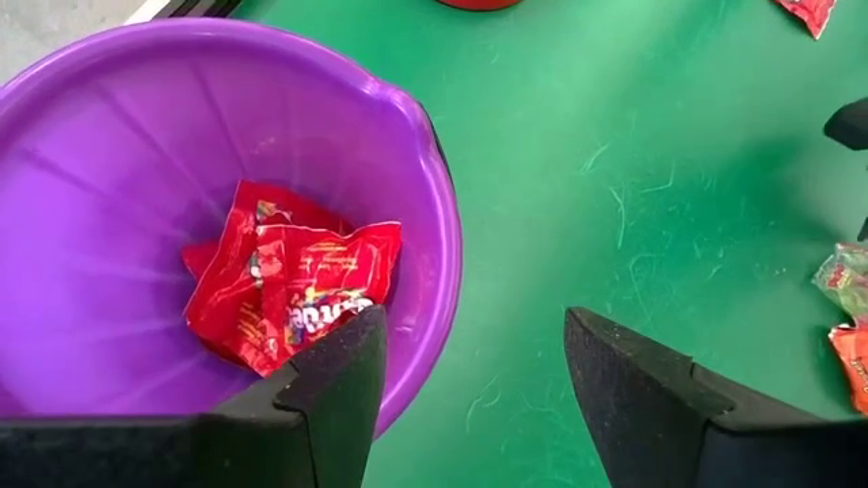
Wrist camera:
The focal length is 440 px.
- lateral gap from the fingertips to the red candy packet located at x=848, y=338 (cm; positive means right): +32.8
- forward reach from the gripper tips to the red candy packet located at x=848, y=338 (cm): 21.7
